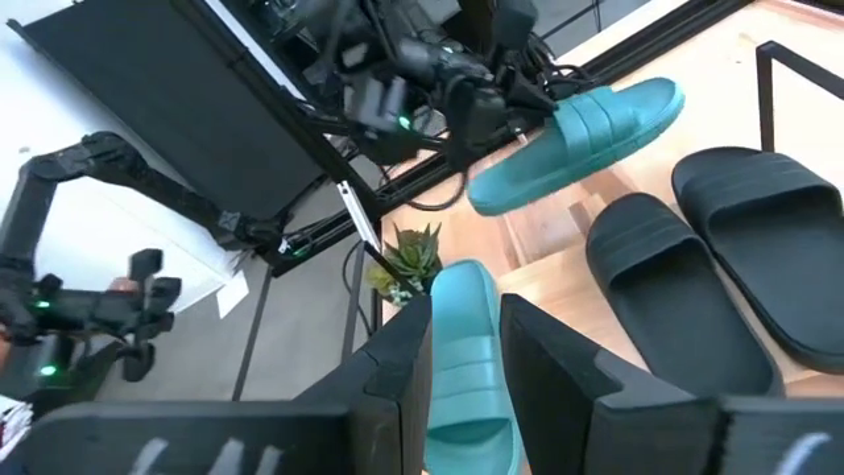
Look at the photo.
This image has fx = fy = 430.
The black slide seen at 695,310 lies to the gripper's right.
The TCP must translate sideways to align with the teal slide seen at 472,443, by 29 mm right.
In the gripper frame, the vertical correction needed to align with the black slide seen at 695,310 is 122 mm down.
